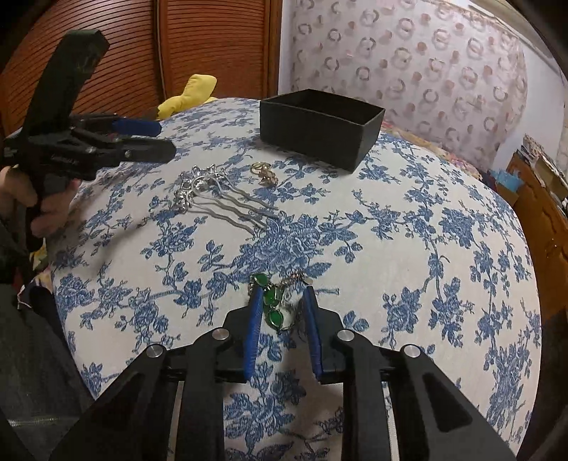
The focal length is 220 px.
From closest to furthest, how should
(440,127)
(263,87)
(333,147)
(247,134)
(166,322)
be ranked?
(166,322) → (333,147) → (247,134) → (263,87) → (440,127)

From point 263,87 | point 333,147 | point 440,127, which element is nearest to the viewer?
point 333,147

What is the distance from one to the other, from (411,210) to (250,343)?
19.4 centimetres

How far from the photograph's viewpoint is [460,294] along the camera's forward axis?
12.9cm

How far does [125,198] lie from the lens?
0.192m

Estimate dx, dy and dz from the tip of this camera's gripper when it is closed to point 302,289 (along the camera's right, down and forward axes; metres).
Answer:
(0.011, -0.005, 0.006)

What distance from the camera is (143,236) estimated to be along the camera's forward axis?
158 millimetres

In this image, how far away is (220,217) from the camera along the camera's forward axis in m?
0.174

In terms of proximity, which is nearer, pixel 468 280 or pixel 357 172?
pixel 468 280

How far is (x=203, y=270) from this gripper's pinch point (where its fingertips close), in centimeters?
5.9

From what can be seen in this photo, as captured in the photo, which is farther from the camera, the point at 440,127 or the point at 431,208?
the point at 440,127

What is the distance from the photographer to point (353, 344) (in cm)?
7.3

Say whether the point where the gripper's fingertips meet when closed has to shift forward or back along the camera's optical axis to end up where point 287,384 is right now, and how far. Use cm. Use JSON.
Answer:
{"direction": "back", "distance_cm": 3.2}

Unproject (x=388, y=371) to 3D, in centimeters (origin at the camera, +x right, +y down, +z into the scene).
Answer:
(4.0, 4.9, 6.4)

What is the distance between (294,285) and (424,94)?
6.971 feet

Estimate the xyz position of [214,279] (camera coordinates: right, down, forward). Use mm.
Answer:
(-45, 26, 137)

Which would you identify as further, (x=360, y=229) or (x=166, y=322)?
(x=360, y=229)

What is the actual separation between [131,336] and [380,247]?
7.44 inches

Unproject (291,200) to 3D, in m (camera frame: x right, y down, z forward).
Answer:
(0.008, -0.034, 0.190)

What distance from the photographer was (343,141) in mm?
203

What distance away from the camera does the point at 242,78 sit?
0.989 metres

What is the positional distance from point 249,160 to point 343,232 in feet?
0.449

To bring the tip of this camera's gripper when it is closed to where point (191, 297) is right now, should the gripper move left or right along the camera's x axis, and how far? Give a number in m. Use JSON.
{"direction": "left", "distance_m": 0.060}

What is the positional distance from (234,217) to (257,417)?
144mm

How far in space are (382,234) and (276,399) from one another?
0.144 metres

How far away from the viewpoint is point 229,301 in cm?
12.8

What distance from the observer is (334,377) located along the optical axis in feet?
0.215
